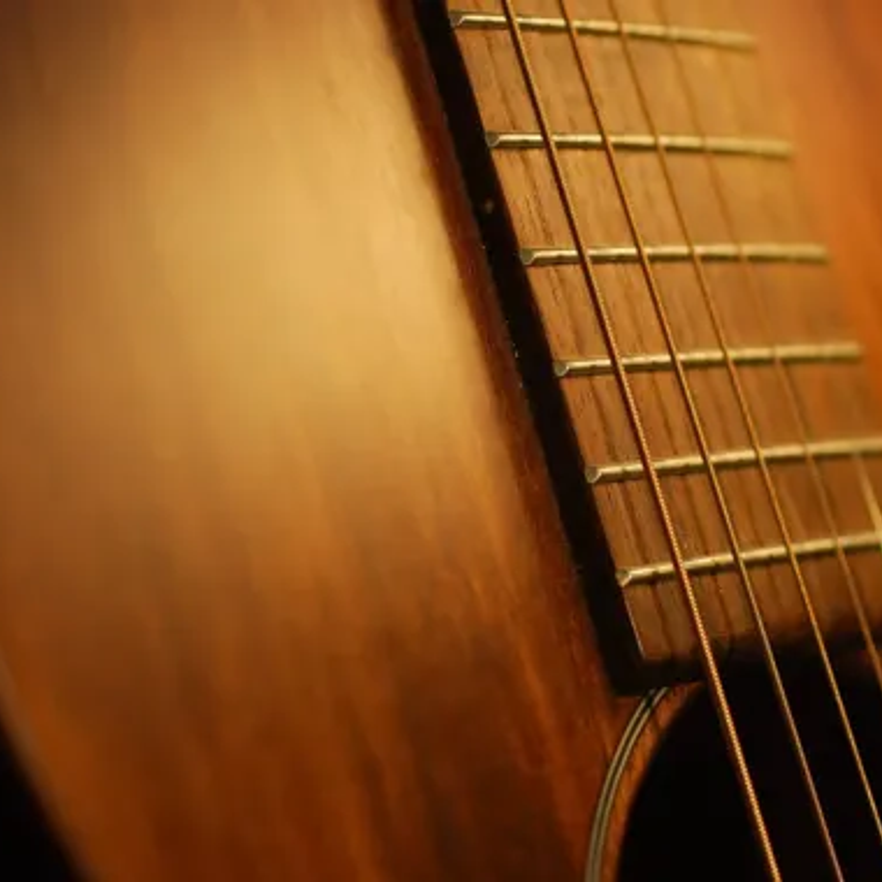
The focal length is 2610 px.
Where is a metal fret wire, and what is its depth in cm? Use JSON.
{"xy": [713, 358], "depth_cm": 42.1}
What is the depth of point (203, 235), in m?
0.36
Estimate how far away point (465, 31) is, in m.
0.40
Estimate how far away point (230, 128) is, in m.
0.37
